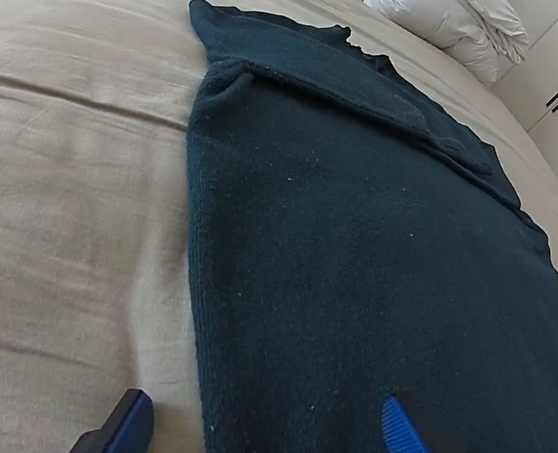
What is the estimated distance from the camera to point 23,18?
214 millimetres

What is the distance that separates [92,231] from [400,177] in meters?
0.238

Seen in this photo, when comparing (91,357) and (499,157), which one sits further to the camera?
(499,157)

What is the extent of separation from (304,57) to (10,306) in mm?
327

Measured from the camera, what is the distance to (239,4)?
0.449 metres

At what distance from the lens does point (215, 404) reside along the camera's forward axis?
11.2 cm

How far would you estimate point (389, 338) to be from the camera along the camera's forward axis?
0.171 metres

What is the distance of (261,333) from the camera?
0.458ft

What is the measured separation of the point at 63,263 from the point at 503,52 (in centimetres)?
161.8

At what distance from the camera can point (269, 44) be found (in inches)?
13.01

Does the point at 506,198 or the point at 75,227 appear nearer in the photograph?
the point at 75,227

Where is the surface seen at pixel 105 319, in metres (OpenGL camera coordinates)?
(-0.063, -0.032, -0.121)

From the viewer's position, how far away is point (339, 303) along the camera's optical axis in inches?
6.65

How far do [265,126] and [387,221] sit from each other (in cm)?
10.0

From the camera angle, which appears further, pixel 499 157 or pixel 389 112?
pixel 499 157

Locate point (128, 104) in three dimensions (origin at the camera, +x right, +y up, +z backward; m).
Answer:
(-0.087, 0.075, -0.200)

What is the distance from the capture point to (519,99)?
187.9cm

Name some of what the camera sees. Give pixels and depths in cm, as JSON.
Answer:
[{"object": "dark teal knit sweater", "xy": [356, 263], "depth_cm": 19.4}, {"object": "rolled white duvet", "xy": [442, 14], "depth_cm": 109.5}]
